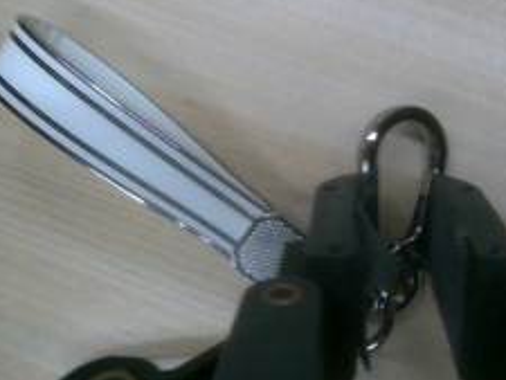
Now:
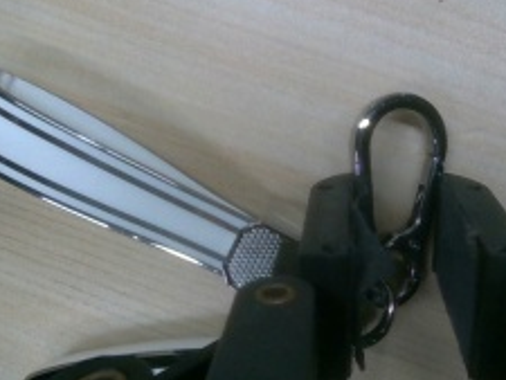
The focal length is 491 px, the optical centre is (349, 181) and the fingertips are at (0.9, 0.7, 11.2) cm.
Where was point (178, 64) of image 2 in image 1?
[239, 52]
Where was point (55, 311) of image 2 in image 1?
[111, 297]
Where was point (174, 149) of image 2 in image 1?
[210, 133]
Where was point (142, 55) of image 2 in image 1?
[203, 43]
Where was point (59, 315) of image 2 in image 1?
[115, 300]
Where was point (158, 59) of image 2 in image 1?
[219, 47]
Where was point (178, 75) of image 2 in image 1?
[238, 63]
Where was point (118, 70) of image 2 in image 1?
[178, 58]
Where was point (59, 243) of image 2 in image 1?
[116, 229]
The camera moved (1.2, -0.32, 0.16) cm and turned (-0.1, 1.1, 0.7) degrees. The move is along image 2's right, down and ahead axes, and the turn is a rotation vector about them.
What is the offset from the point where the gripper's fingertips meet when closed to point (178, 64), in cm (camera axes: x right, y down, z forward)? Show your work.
In image 1: (239, 52)
Lens distortion: small
With the camera's turn undone = (239, 52) rotated by (0.1, -1.1, -0.7) degrees = (227, 52)
Disparity in x = 227 - 178 = 49 px
Pixels from centre = 227 - 349 = -122 px
Depth = (focal length * move right - pixels from centre * move ahead) / disparity = (491 * 1.2 - (-122) * 0.16) / 49 = (589.2 - (-19.52)) / 49 = 608.72 / 49 = 12.4 cm
Right of the camera = (x - centre x) * depth / focal length = (178 - 349) * 12.4 / 491 = -4.3 cm
Down from the camera = (y - centre y) * depth / focal length = (64 - 181) * 12.4 / 491 = -3.0 cm
From the fingertips = (right, down, depth) - fingertips = (-4.3, -3.0, 12.4) - (0.9, 0.7, 11.2) = (-5.2, -3.7, 1.2) cm
Between the fingers? no
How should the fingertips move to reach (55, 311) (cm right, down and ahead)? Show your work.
In image 1: (111, 297)
Lens distortion: small
With the camera's turn undone = (111, 297) rotated by (0.1, -1.1, -0.7) degrees = (101, 300)
Disparity in x = 101 - 55 = 46 px
Pixels from centre = 101 - 349 = -248 px
Depth = (focal length * move right - pixels from centre * move ahead) / disparity = (491 * 1.2 - (-248) * 0.16) / 46 = (589.2 - (-39.68)) / 46 = 628.88 / 46 = 13.7 cm
Right of the camera = (x - centre x) * depth / focal length = (55 - 349) * 13.7 / 491 = -8.2 cm
Down from the camera = (y - centre y) * depth / focal length = (311 - 181) * 13.7 / 491 = 3.6 cm
From the fingertips = (right, down, depth) - fingertips = (-8.2, 3.6, 13.7) - (0.9, 0.7, 11.2) = (-9.1, 2.9, 2.5) cm
Between the fingers? no
